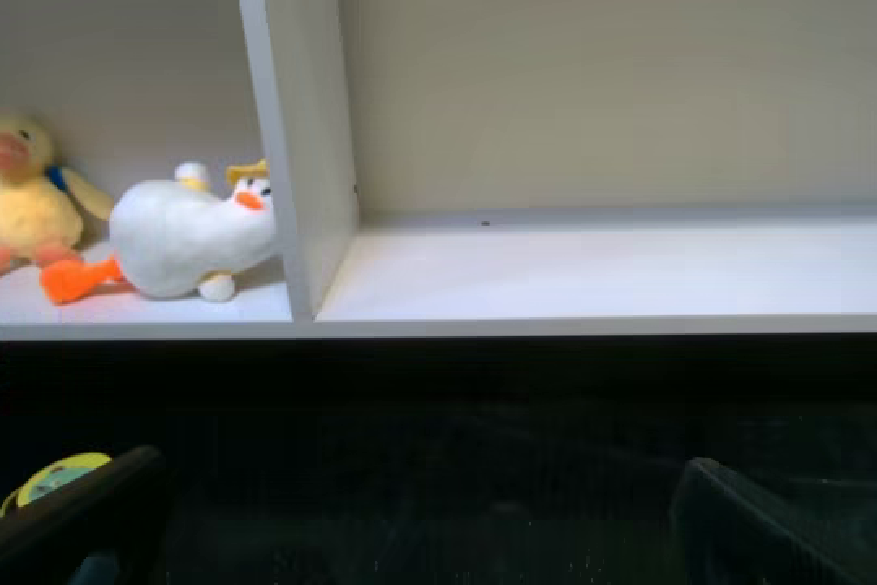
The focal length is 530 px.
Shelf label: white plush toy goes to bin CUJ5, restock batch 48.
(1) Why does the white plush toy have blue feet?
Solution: Its visible foot is orange, not blue.
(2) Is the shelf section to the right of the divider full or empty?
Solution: It looks empty apart from a tiny dark speck near the back.
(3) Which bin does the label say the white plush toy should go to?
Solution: The label says it should go to bin CUJ5.
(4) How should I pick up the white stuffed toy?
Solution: Grip it gently around its round, soft body rather than pulling on its feet or hat.
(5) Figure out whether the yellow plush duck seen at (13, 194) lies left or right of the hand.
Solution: Going by the photo, left.
